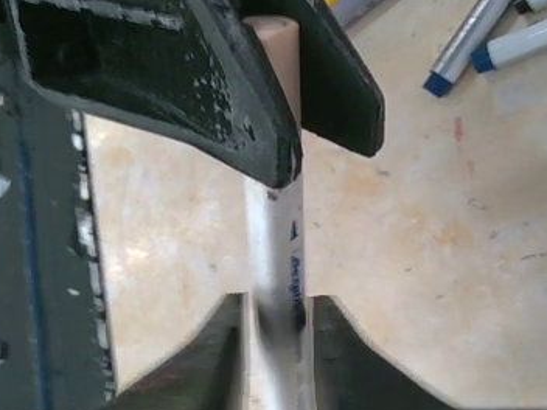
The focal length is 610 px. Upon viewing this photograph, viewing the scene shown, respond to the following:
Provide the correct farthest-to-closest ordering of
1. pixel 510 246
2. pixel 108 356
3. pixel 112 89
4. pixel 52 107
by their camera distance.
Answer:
pixel 52 107
pixel 108 356
pixel 510 246
pixel 112 89

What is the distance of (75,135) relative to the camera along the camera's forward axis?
0.396 meters

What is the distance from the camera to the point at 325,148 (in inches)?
10.62

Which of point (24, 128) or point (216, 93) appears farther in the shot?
point (24, 128)

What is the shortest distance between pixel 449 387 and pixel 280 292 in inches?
4.54

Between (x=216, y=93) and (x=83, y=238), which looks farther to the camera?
(x=83, y=238)

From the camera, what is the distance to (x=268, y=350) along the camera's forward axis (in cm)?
14.1

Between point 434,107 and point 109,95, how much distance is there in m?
0.141

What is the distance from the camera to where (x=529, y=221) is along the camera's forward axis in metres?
0.209

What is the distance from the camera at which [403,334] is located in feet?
0.763

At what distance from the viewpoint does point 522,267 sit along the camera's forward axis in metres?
0.208

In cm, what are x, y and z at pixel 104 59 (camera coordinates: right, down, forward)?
(-4.0, -3.4, 14.7)

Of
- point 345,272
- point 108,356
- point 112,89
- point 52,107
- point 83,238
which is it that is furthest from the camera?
point 52,107

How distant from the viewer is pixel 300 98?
122 millimetres

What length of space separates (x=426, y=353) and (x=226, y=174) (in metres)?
0.135

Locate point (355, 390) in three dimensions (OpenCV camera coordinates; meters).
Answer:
(0.012, 0.027, 0.088)

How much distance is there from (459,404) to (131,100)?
15.7 cm

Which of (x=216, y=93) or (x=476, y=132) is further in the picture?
(x=476, y=132)

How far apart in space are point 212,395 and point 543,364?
146 mm

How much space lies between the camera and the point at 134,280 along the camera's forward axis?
34.0cm

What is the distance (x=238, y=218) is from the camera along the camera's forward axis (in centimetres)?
29.7

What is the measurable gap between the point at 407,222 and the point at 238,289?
0.092 metres

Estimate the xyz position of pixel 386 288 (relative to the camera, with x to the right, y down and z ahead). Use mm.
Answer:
(45, 33, 241)
